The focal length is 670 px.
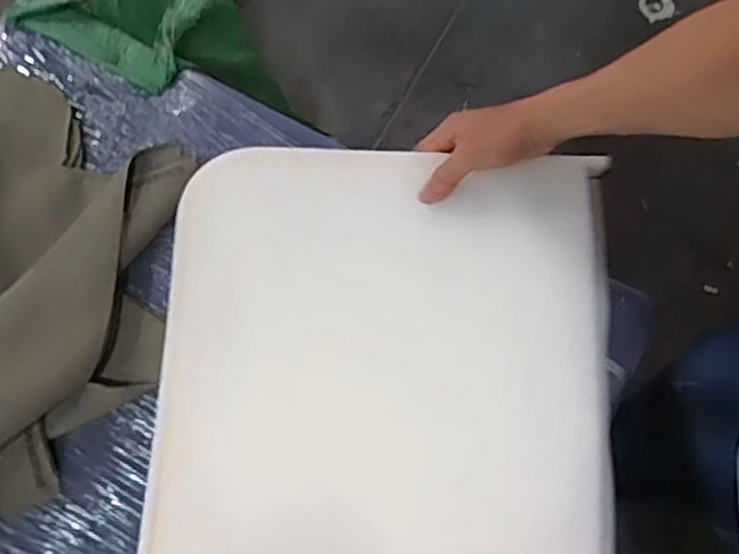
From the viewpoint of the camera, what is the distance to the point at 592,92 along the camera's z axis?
541mm

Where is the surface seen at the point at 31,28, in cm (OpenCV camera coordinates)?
(-43.5, -32.1, 86.0)

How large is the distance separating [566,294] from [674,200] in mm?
898

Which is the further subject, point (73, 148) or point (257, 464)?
point (73, 148)

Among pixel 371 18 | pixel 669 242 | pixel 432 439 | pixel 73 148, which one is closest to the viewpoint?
pixel 432 439

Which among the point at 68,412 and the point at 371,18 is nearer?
the point at 68,412

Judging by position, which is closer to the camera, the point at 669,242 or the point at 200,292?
the point at 200,292

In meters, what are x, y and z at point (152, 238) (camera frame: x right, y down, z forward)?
(-0.248, -0.045, 0.774)

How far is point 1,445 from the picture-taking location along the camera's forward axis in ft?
2.285

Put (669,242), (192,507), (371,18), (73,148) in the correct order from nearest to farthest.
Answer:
1. (192,507)
2. (73,148)
3. (669,242)
4. (371,18)

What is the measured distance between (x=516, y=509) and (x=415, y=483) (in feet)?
0.330

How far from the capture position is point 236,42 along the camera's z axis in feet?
3.079

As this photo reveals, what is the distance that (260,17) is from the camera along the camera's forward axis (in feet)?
5.909

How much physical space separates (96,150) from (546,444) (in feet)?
2.016

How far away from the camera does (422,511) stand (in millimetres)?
652

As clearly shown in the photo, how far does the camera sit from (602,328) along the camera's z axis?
2.196 ft

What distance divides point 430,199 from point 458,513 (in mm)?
303

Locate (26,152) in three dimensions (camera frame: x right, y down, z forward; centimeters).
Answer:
(-40.5, -14.8, 79.7)

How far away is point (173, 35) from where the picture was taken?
2.773 ft

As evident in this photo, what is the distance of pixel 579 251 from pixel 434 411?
0.708 feet

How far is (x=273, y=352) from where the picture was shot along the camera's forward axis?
0.664 m

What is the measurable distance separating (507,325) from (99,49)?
1.984 feet

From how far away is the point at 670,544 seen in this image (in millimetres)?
1251
